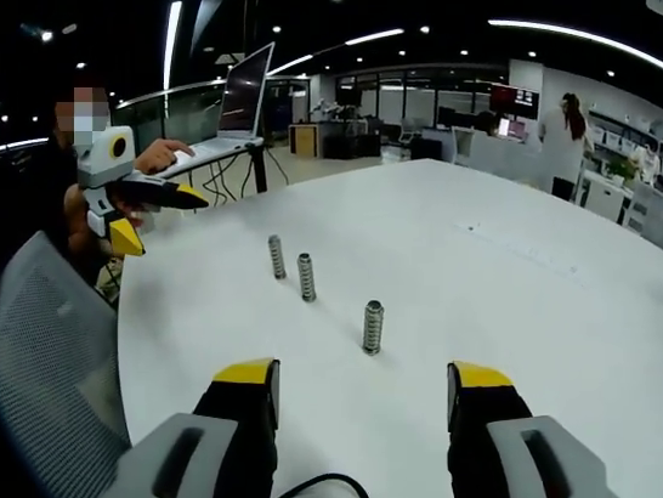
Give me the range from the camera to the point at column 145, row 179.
10.3 in or so.
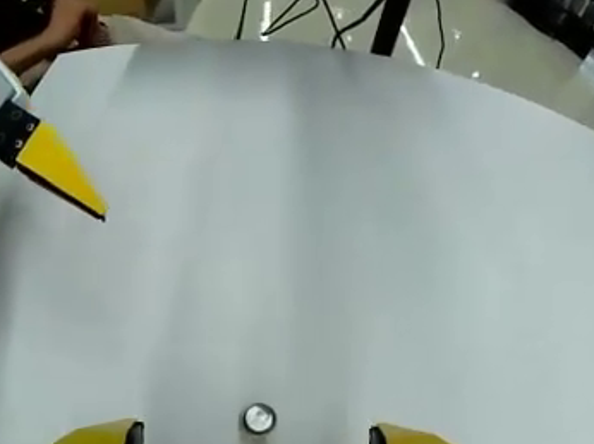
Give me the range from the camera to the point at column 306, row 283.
9.2 in or so.
